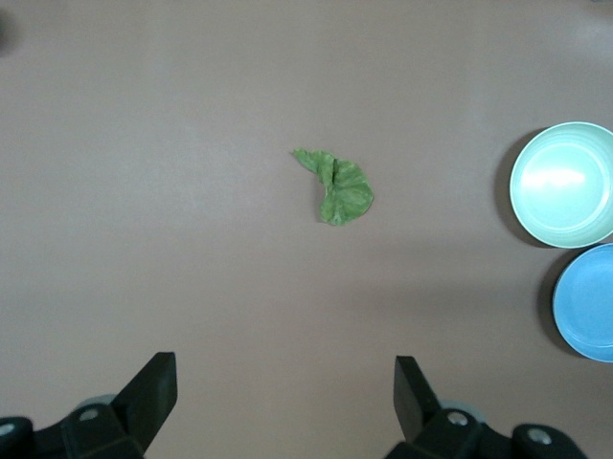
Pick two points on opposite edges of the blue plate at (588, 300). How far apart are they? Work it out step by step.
Actual size ≈ 16.6 cm
Opposite edges: (582, 253), (582, 355)
Apparent size = 355 − 253 = 102 px
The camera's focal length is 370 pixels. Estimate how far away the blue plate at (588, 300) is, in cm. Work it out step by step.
Distance = focal length × actual size ÷ apparent size = 370 × 16.6 ÷ 102 = 60.2 cm
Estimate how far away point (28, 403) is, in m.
0.637
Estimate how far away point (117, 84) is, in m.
0.596
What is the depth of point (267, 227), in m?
0.611
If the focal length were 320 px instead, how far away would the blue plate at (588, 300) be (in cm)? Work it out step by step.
Distance = focal length × actual size ÷ apparent size = 320 × 16.6 ÷ 102 = 52.1 cm
